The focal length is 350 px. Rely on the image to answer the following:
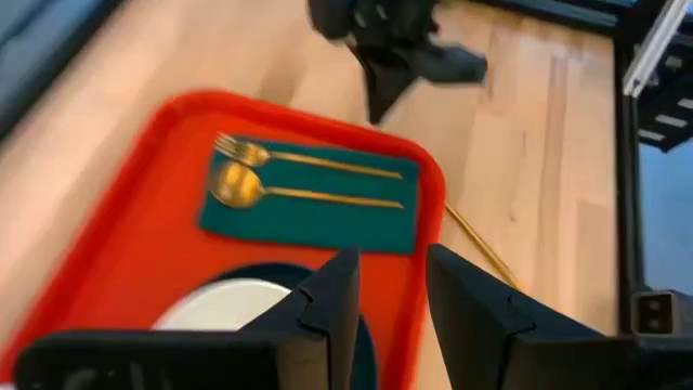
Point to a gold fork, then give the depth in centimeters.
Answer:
(309, 160), 42.1 centimeters

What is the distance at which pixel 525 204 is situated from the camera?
422 mm

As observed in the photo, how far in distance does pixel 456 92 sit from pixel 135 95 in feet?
1.39

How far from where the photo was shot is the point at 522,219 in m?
0.41

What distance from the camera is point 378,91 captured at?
1.123ft

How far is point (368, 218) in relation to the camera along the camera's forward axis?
1.303 feet

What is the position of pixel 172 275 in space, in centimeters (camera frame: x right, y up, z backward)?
(-18.2, -7.9, -35.8)

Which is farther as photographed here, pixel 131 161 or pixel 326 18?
pixel 131 161

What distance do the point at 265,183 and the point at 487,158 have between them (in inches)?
10.96

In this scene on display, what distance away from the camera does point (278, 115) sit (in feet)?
1.43

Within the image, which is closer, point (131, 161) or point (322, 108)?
point (131, 161)

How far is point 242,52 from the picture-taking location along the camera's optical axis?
0.49 metres

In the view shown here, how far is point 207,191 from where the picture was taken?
39.7 cm

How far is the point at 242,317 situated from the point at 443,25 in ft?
1.65

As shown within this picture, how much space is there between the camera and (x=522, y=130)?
1.534 feet

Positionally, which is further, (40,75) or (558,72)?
(558,72)

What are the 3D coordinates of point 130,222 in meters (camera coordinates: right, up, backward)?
(-0.238, -0.026, -0.377)

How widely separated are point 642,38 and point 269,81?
0.55 m
